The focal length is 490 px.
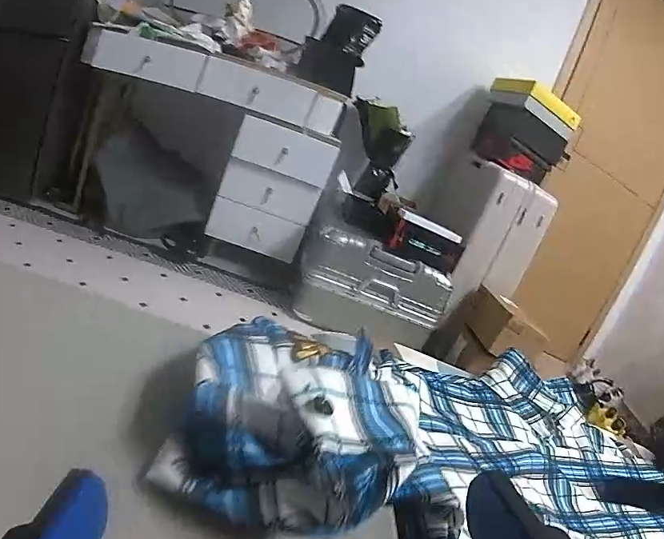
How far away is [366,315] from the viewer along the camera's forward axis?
5.168 ft

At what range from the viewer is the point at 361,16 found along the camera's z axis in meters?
1.45

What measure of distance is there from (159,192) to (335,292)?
27.28 inches

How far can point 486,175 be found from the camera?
170.3 cm

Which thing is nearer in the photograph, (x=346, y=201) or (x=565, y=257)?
(x=346, y=201)

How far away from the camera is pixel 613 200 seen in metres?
2.14

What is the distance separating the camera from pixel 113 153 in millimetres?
1574

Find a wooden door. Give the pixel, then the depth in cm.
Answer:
[605,151], 205.4 cm

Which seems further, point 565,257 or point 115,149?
point 565,257

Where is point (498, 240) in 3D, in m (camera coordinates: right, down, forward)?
(0.593, -0.116, 1.708)

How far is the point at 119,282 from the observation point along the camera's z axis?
1298mm

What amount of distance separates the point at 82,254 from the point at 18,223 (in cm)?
28.4

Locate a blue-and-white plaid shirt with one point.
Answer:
[453, 439]

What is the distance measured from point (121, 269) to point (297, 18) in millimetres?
1111

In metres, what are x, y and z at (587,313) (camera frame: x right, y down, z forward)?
(1.351, 0.190, 2.360)

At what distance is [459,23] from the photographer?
5.922 feet

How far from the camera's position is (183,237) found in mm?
1654

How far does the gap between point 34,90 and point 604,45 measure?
2.32m

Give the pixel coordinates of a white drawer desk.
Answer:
(236, 135)
